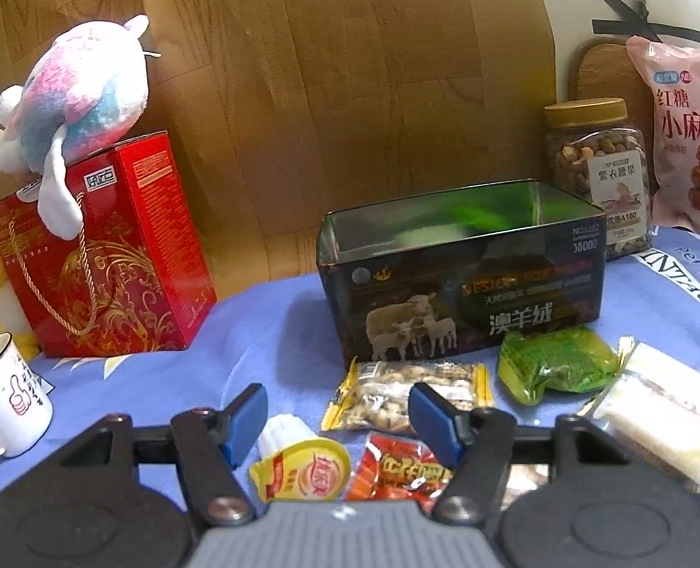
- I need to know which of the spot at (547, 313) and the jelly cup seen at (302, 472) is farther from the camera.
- The spot at (547, 313) is more distant.
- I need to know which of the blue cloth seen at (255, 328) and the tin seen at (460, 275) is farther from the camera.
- The blue cloth is more distant.
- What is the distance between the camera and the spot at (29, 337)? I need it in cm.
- Roughly 34.3 centimetres.
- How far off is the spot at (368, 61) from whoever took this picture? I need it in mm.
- Around 335 millimetres.
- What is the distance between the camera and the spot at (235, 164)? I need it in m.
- Depth: 0.386 metres.
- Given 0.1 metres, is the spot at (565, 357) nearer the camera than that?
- No.
